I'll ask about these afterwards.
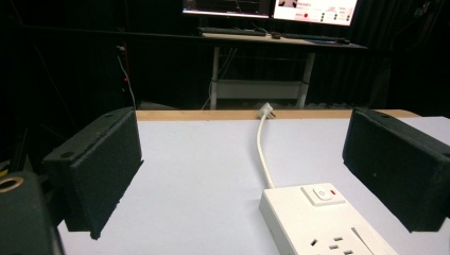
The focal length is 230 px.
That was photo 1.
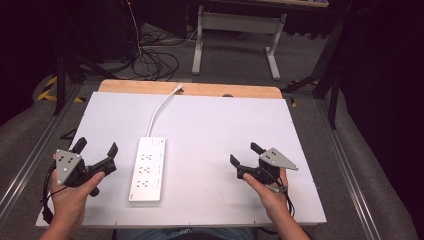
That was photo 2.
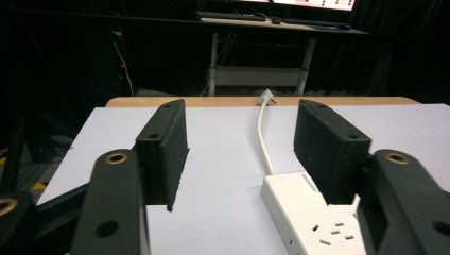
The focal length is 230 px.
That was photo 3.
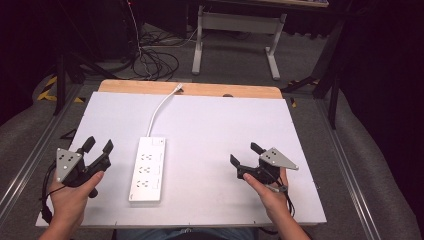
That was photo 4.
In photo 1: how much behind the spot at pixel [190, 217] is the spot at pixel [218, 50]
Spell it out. one hundred fifty-three centimetres
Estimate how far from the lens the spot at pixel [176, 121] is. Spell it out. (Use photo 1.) forty-five centimetres
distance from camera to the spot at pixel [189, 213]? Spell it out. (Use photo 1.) twenty-five centimetres
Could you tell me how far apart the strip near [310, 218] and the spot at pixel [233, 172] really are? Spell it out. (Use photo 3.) eleven centimetres
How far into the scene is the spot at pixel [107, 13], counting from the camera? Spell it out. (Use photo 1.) one hundred forty-seven centimetres
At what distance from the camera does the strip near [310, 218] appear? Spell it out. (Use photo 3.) twenty-one centimetres
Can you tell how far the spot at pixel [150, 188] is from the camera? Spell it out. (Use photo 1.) twenty-seven centimetres
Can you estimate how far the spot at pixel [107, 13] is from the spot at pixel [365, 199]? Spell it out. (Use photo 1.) one hundred seventy-two centimetres
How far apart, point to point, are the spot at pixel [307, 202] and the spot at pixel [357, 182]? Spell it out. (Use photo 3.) sixteen centimetres
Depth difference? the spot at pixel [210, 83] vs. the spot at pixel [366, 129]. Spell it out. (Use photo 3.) one hundred forty-six centimetres
